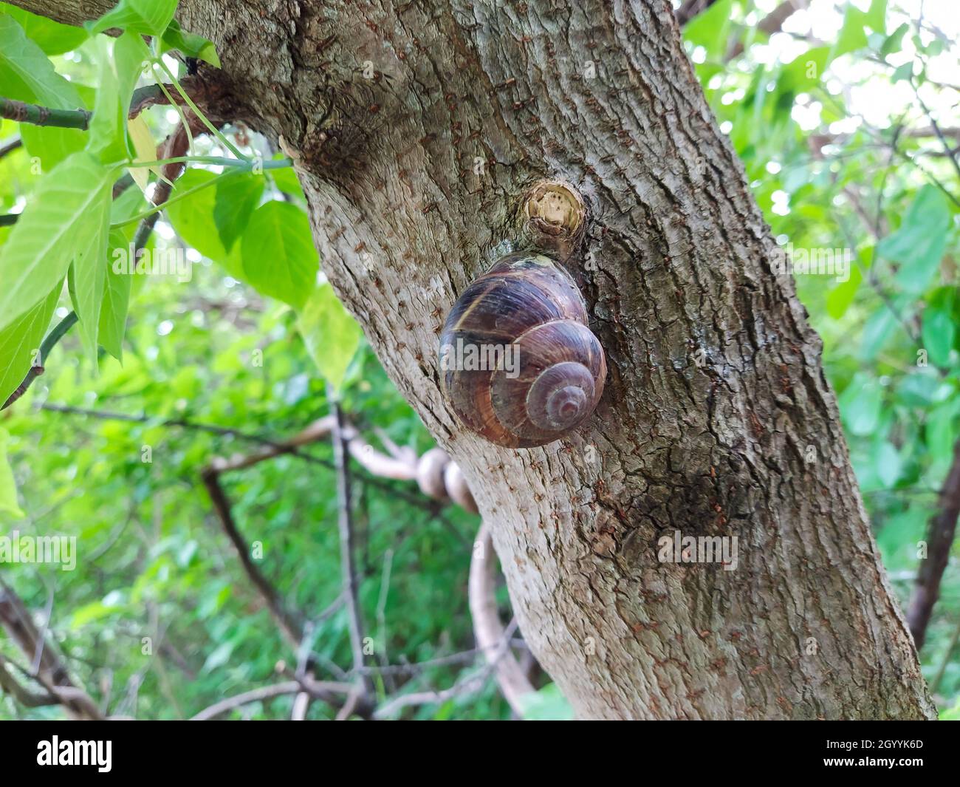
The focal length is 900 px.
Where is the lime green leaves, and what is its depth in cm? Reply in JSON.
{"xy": [329, 333], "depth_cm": 26.0}
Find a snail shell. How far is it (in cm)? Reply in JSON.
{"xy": [520, 354], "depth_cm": 16.6}
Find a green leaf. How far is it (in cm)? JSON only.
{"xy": [118, 273], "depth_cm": 18.3}
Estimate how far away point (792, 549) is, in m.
0.20
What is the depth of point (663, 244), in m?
0.19
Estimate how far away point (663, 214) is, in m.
0.19
